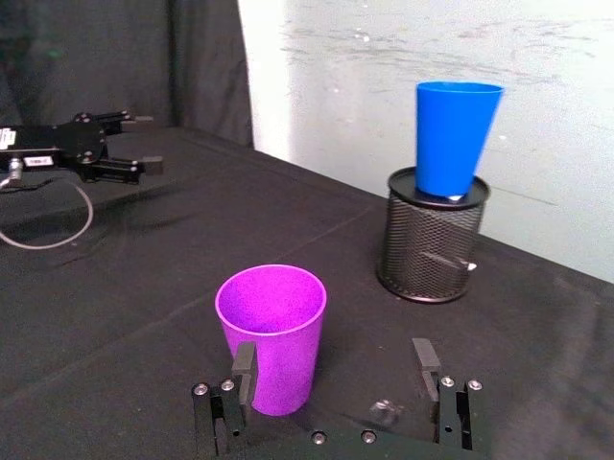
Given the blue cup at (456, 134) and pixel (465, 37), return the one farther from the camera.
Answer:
Pixel (465, 37)
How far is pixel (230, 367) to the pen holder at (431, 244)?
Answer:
Approximately 18.2 centimeters
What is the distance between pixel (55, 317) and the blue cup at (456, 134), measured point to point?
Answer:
Approximately 35.7 centimeters
